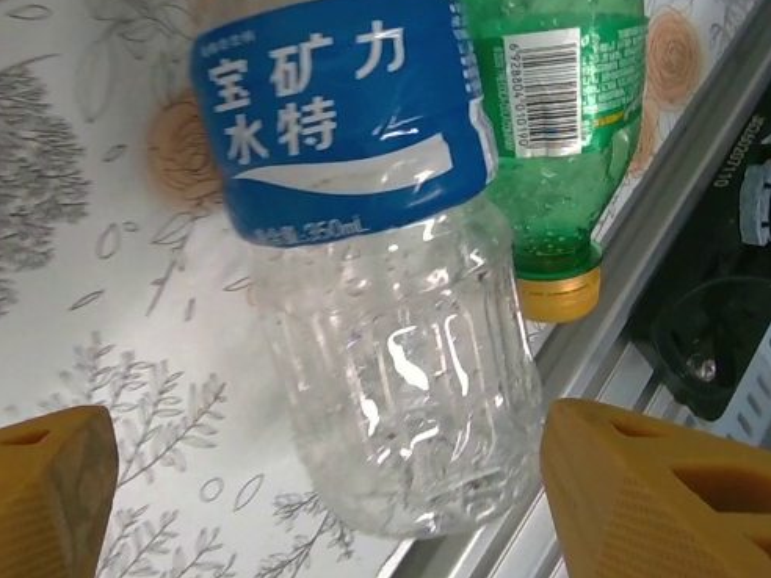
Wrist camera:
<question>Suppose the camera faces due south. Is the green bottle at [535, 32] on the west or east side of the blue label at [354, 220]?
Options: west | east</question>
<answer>west</answer>
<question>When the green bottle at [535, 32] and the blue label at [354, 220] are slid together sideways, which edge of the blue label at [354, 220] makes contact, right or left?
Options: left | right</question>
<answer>right</answer>
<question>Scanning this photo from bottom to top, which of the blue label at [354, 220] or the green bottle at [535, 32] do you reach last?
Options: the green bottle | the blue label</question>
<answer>the green bottle</answer>
